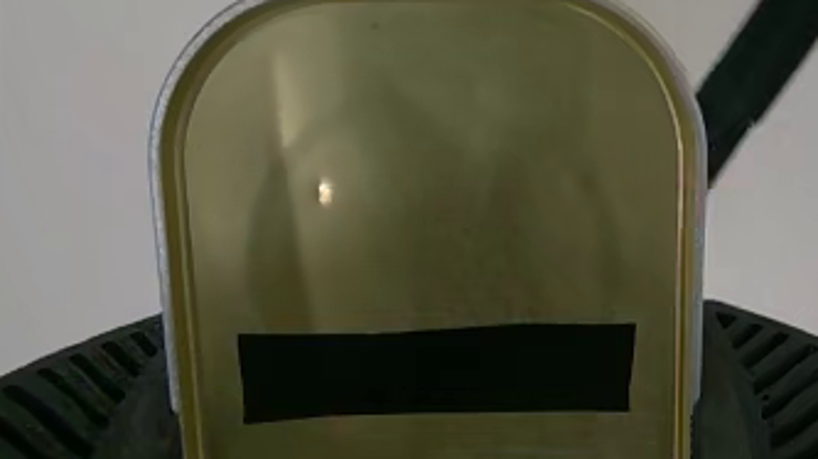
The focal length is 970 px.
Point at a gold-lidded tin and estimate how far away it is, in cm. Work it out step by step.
Position in the image: (428, 192)
Endpoints: (180, 417), (689, 417)
Size in the image = 689 - 180 = 509 px
True size ≈ 5.2 cm
Depth = focal length * true size / size in the image = 970 * 5.2 / 509 = 9.9 cm
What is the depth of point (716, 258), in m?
0.265
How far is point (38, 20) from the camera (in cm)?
24.0
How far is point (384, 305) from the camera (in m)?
0.099
